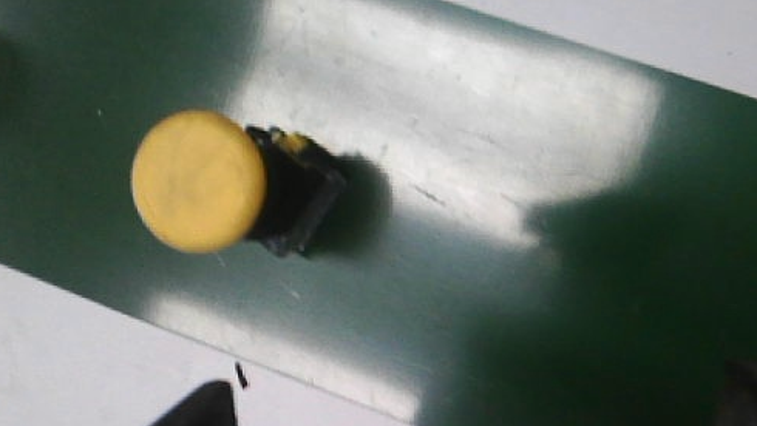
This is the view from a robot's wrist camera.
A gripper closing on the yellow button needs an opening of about 36 mm.
